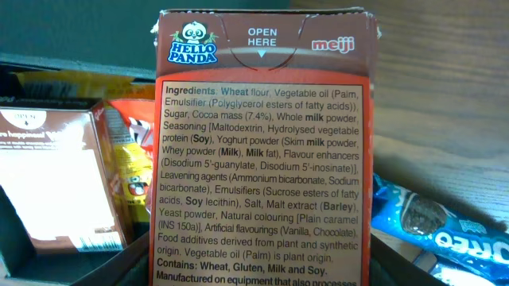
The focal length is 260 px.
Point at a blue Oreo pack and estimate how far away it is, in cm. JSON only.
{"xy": [412, 218], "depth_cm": 21.0}
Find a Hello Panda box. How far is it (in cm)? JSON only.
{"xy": [260, 218], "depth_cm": 6.3}
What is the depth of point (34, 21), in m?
0.14
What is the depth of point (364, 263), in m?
0.06
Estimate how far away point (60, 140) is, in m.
0.16
